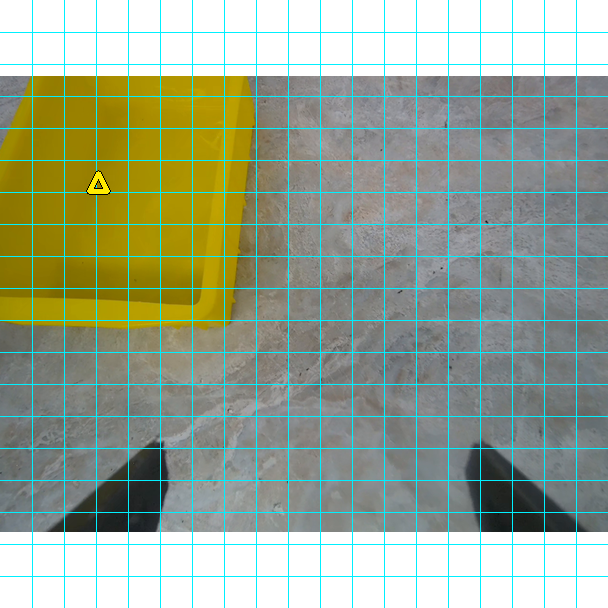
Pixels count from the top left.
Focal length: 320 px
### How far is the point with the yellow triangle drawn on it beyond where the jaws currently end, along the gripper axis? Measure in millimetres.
262

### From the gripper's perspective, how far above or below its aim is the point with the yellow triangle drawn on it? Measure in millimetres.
up 23

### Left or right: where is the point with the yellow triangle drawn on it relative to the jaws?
left

